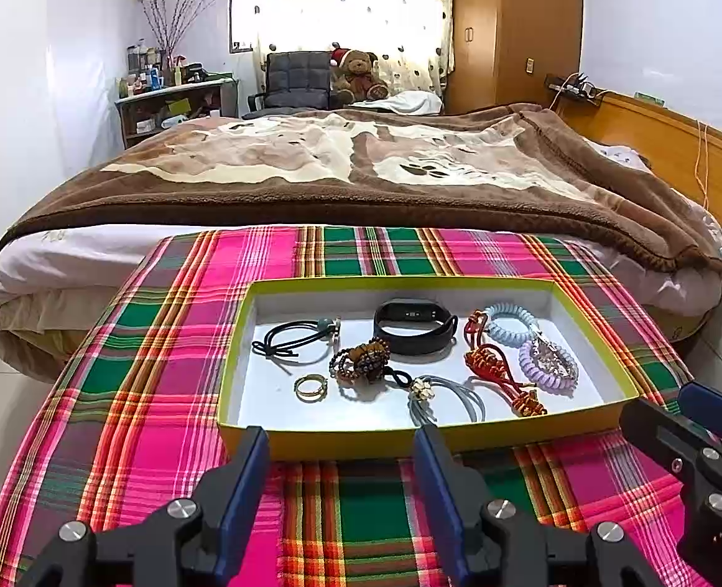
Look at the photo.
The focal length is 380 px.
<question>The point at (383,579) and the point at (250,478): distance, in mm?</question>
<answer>117</answer>
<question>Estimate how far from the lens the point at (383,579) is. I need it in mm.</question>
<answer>148</answer>
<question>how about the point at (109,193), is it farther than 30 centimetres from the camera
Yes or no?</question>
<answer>Yes.</answer>
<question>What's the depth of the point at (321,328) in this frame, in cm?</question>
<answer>29.5</answer>
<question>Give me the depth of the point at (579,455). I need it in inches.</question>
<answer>8.3</answer>
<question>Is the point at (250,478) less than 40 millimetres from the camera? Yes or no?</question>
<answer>No.</answer>
